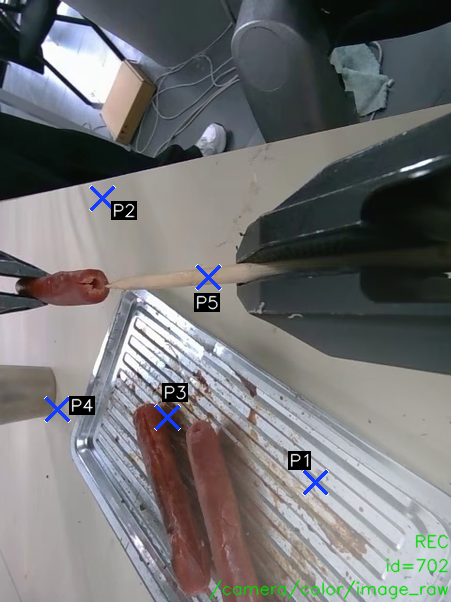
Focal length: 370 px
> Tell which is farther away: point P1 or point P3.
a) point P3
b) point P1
a) point P3
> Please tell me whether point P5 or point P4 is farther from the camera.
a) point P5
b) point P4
b) point P4
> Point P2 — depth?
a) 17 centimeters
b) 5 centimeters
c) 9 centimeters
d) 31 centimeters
d) 31 centimeters
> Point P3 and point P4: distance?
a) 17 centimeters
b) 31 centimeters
a) 17 centimeters
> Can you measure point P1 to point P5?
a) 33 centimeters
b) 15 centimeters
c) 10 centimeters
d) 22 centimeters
c) 10 centimeters
